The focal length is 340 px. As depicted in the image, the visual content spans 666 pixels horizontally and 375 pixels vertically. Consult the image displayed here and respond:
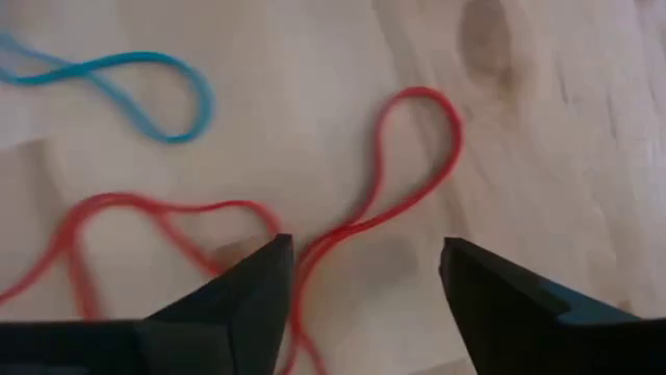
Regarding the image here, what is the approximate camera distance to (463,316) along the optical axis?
3.49 inches

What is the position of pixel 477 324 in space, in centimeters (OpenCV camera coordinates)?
(3.3, 3.3, 8.2)

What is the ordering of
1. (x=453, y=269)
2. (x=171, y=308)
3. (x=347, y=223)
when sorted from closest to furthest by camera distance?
(x=171, y=308), (x=453, y=269), (x=347, y=223)

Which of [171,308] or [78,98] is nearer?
[171,308]

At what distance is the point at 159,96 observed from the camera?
0.378 ft

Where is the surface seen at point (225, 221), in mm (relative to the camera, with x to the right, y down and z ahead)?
(-40, 12, 117)

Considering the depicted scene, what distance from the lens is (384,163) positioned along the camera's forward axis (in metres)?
0.11

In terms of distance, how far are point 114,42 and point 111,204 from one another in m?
0.06

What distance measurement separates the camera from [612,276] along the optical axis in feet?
0.36

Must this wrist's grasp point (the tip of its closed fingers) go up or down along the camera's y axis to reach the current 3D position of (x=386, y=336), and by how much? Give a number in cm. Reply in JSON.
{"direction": "down", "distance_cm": 3.3}

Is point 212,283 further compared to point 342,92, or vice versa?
point 342,92

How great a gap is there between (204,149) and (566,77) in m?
0.12

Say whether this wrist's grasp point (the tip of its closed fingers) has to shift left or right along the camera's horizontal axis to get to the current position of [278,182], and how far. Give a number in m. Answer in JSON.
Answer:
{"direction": "left", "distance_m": 0.032}

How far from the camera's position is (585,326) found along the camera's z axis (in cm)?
5.2

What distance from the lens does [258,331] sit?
0.07 metres

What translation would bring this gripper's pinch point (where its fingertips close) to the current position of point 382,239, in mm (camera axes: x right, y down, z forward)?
(3, -1, 5)

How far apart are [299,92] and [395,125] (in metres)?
0.03

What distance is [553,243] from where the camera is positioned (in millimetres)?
110

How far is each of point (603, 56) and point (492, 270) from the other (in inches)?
3.23

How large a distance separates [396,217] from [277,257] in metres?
0.04

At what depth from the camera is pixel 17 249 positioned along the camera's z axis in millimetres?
122

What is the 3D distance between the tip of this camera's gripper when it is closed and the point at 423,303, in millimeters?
28

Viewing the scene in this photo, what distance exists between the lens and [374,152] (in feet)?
0.37

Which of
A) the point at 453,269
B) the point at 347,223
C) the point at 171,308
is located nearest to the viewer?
the point at 171,308

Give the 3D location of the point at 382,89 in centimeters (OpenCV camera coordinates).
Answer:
(1.3, -3.2, 11.0)

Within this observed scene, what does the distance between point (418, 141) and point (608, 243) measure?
0.231ft
